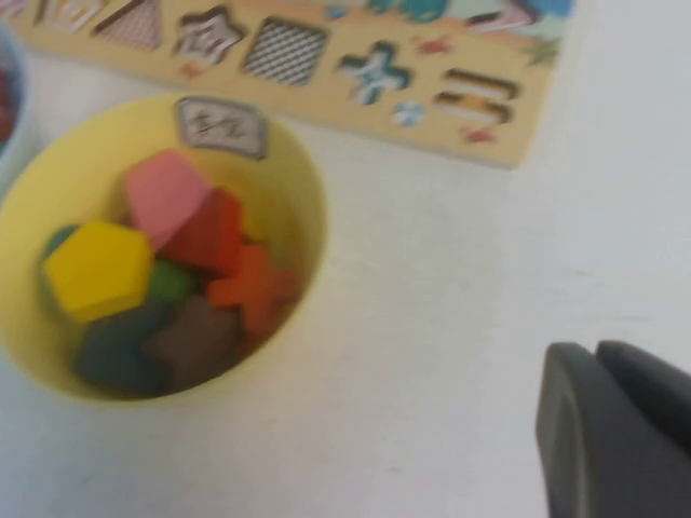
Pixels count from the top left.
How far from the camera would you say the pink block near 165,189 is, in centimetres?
26.0 centimetres

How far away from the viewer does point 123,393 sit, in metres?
0.230 metres

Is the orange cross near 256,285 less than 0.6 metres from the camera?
yep

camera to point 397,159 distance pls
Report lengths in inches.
11.7 inches

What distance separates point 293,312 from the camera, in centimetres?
23.2 centimetres

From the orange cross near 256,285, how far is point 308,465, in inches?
2.7 inches

